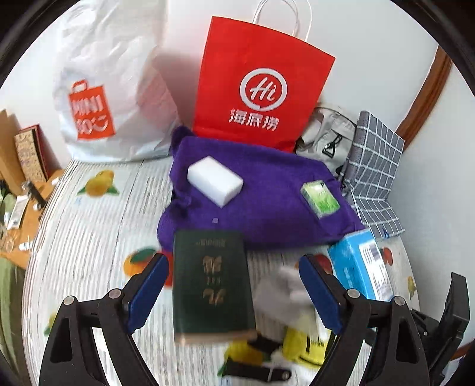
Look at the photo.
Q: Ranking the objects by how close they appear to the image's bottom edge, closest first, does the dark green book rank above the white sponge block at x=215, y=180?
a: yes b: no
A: a
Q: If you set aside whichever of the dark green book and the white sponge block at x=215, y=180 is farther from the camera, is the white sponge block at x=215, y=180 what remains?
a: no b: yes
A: a
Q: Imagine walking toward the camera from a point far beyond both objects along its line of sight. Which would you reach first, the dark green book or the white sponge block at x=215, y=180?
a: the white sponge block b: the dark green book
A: a
